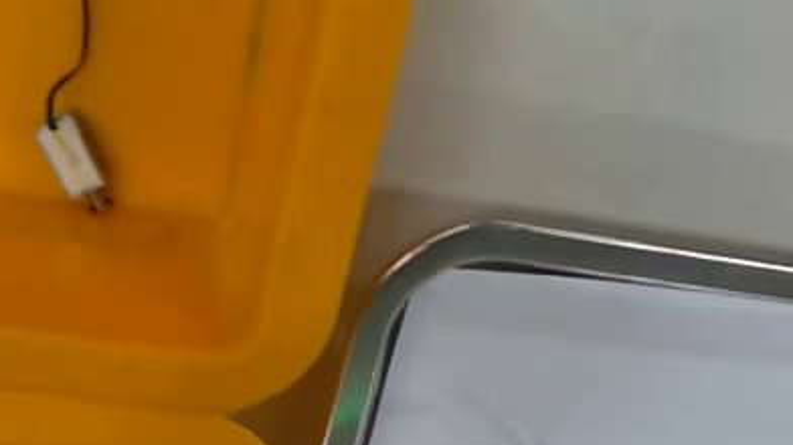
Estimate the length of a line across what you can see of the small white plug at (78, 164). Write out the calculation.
Actual span ≈ 1.1 cm
Endpoints: (57, 175), (93, 157)
Span in the image = sqrt((93 - 57)^2 + (175 - 157)^2) = 40 px
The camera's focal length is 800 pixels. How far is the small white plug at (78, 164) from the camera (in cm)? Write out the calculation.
Depth = focal length * actual span / span in the image = 800 * 1.1 / 40 = 22.0 cm
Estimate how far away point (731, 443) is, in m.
0.291
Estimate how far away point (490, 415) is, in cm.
27.2
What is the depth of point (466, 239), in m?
0.213
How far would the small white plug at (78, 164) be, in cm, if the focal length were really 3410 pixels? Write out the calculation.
Depth = focal length * actual span / span in the image = 3410 * 1.1 / 40 = 93.8 cm
